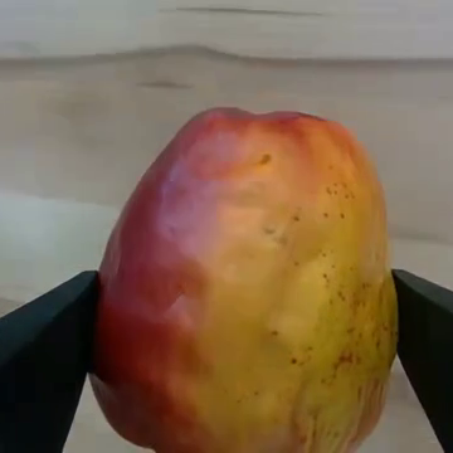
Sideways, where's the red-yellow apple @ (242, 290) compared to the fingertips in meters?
About 0.005 m to the left.
